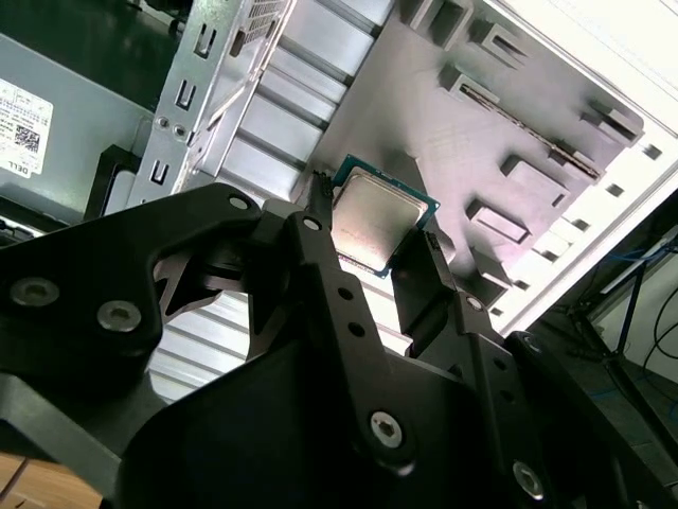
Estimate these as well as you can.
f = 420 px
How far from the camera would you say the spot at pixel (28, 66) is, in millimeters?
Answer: 174 millimeters
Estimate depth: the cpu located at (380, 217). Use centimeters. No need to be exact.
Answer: 15 centimeters
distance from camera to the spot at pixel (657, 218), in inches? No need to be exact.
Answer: 47 inches
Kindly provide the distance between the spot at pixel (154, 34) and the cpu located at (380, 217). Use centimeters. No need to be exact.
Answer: 25 centimeters
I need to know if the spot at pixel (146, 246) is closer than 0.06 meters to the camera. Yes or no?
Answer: no
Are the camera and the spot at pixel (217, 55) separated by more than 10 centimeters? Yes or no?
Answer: yes
